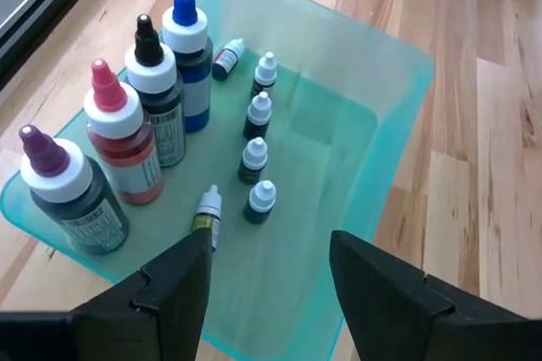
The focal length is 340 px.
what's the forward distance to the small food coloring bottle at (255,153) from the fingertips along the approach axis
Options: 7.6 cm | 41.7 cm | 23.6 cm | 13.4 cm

13.4 cm

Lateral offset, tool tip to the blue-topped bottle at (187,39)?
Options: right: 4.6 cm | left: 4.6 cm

left: 4.6 cm

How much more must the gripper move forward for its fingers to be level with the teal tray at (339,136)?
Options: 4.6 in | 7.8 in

7.8 in

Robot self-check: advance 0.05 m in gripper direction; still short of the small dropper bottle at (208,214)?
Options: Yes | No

Yes

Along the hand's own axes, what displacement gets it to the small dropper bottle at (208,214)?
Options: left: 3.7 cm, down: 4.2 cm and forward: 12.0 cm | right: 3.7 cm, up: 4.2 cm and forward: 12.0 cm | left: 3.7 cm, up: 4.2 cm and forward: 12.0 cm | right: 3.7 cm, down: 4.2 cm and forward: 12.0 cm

left: 3.7 cm, down: 4.2 cm and forward: 12.0 cm

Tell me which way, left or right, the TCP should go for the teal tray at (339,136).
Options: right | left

right

